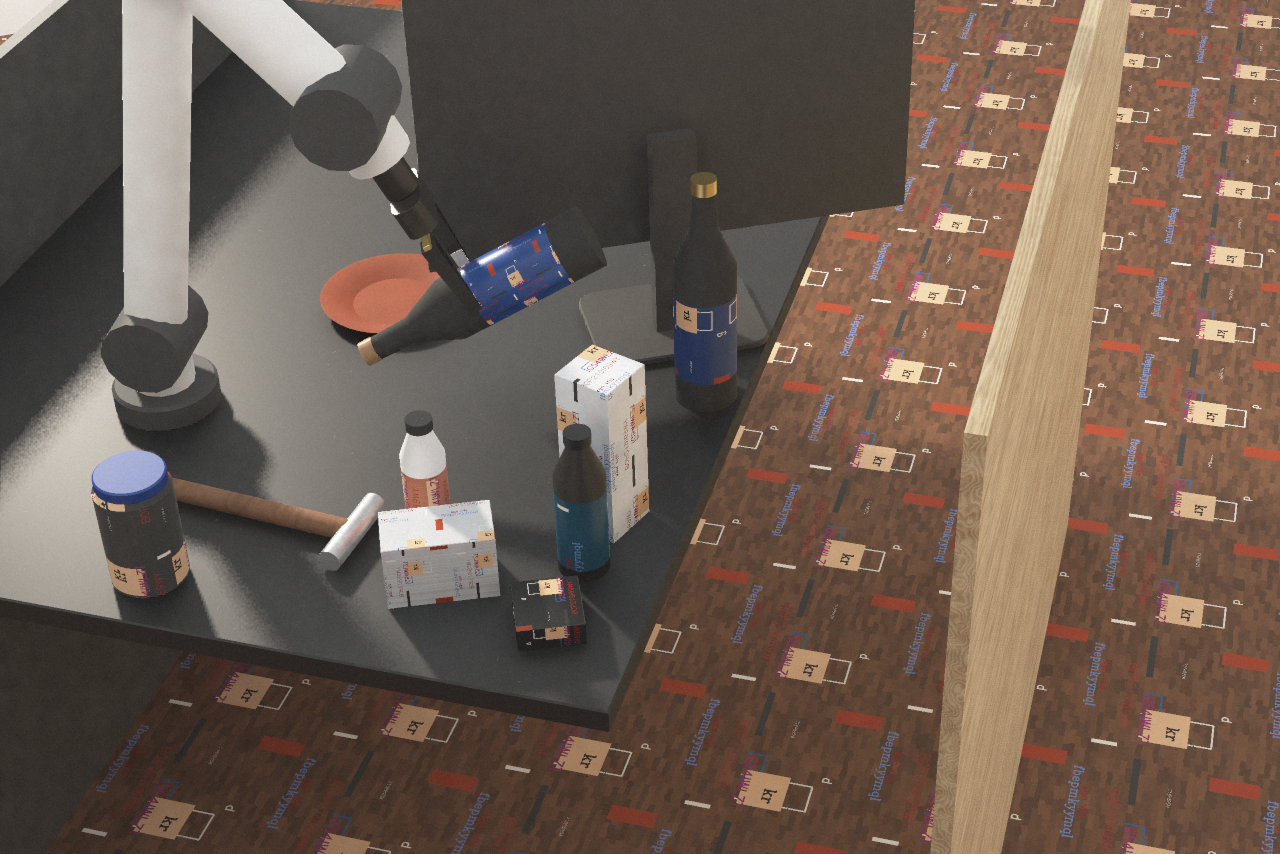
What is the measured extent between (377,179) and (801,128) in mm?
562

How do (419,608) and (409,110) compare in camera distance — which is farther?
(409,110)

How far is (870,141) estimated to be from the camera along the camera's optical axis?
2.589 meters

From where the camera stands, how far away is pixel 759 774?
3.235 m

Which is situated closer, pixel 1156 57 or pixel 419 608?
pixel 419 608

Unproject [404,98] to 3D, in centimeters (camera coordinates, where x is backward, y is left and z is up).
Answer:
(-320.5, 36.1, 50.3)

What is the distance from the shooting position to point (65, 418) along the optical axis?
2.552 metres

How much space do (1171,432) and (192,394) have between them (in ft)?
6.793

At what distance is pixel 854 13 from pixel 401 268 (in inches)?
27.88

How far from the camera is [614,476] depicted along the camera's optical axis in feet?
7.480

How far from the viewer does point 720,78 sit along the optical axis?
2490 millimetres

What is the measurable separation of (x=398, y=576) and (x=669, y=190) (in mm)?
615

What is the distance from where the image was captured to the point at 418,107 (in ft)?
7.950

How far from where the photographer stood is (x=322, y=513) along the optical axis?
2.349 metres

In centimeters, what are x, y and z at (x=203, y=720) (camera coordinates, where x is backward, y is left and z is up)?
(-336.5, 70.2, -47.2)

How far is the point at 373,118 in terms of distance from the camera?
2.188 meters

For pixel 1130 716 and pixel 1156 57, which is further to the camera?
pixel 1156 57

